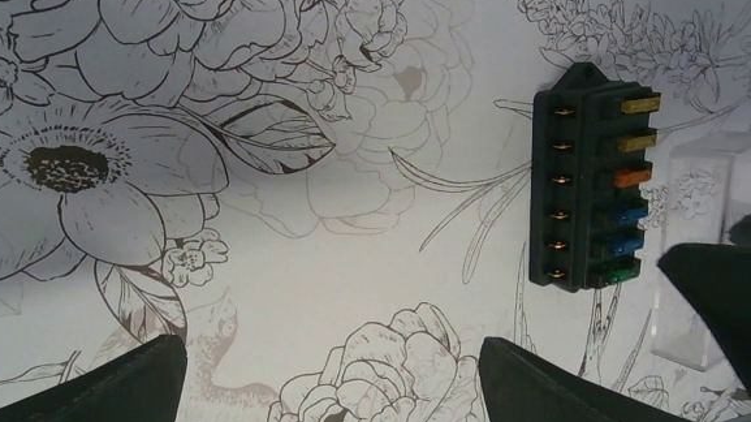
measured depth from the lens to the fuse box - 21.8 cm
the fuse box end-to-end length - 10.2 cm
